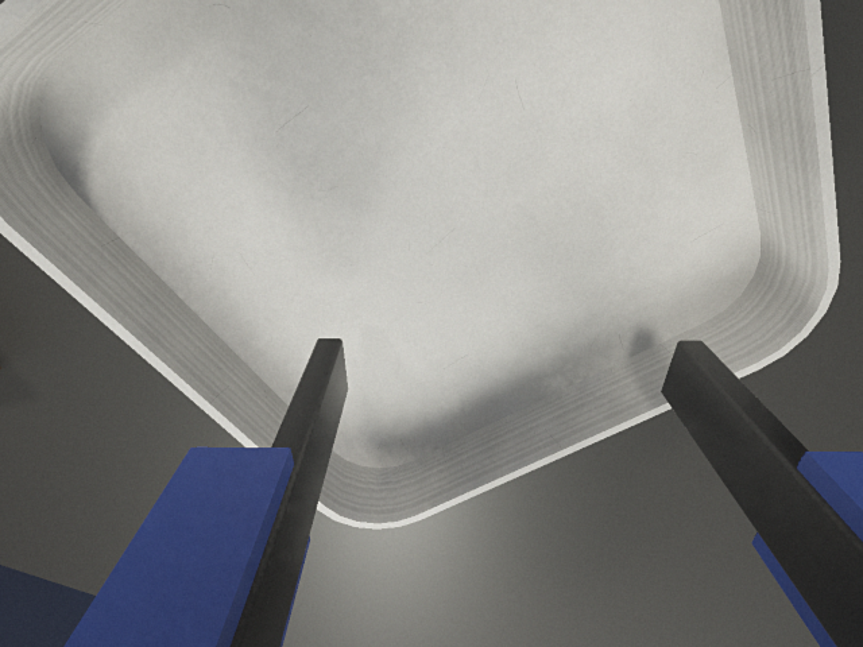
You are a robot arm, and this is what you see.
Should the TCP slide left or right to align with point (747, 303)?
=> Right
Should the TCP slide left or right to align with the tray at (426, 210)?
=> Left
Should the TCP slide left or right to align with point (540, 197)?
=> Right
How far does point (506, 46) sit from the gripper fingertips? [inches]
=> Around 3.0in
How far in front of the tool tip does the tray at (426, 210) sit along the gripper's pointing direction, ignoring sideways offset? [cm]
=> Around 2.7cm
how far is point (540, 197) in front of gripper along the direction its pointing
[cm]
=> Around 3.0cm
